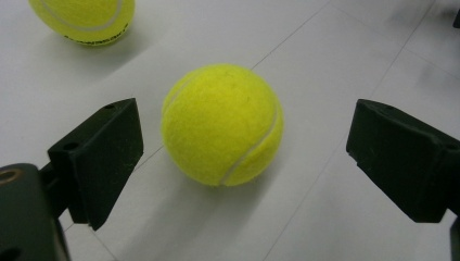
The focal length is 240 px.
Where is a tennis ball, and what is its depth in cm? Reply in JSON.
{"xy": [222, 112], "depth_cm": 10.1}
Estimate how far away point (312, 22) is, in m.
0.244
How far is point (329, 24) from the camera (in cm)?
24.6
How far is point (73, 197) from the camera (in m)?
0.065
